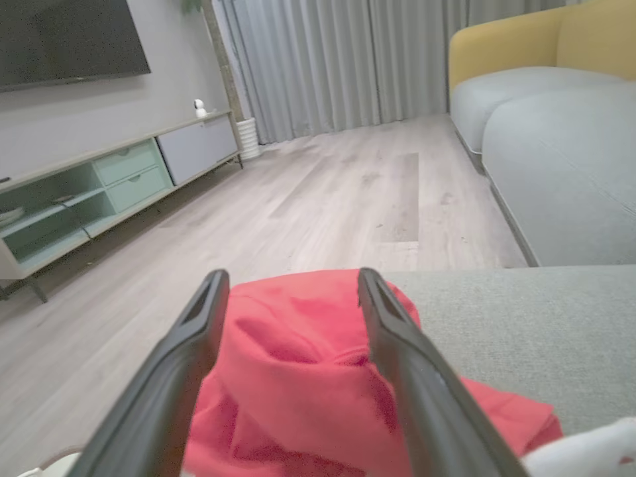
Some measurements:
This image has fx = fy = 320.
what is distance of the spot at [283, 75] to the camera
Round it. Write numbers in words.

Three hundred forty-four centimetres

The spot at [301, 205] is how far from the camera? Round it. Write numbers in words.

One hundred seventy-two centimetres

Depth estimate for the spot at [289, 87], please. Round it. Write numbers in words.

Three hundred forty-nine centimetres

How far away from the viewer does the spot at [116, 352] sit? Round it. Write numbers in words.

Eighty-nine centimetres

